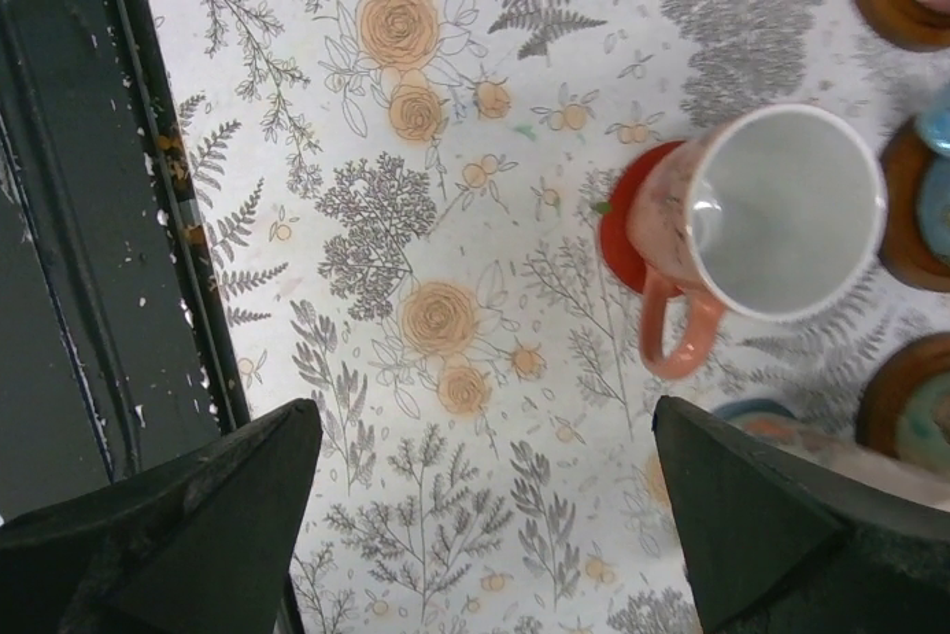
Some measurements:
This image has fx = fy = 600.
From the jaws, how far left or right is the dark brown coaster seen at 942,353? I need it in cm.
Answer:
Right: 27.4 cm.
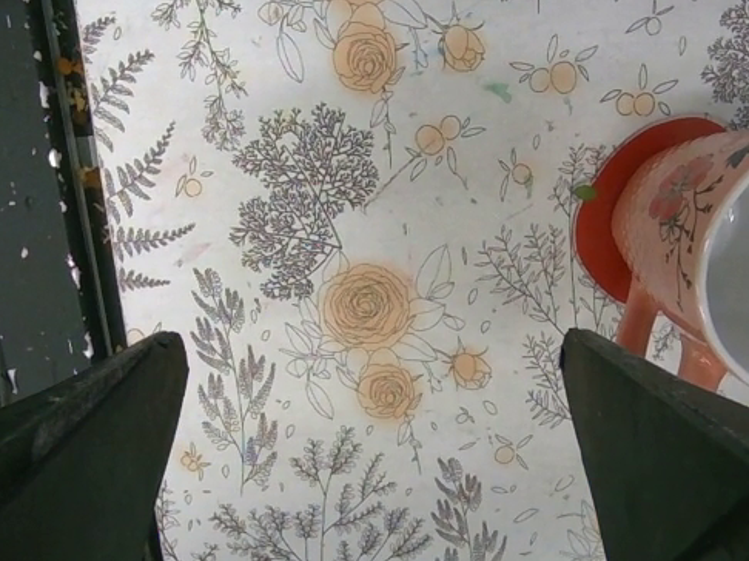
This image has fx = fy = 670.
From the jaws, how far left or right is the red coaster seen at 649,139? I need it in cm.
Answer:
Right: 11.7 cm.
